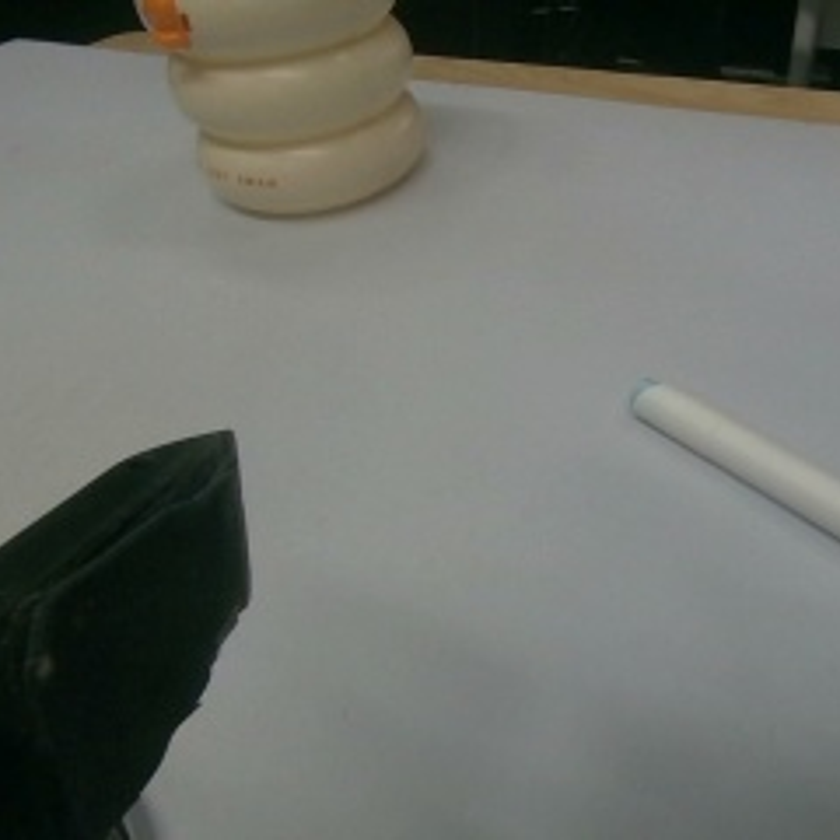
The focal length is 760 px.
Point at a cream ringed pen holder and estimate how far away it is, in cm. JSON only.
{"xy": [288, 68], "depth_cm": 28.8}
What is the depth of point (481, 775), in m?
0.15
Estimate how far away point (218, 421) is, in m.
0.23
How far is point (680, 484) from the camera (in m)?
0.20
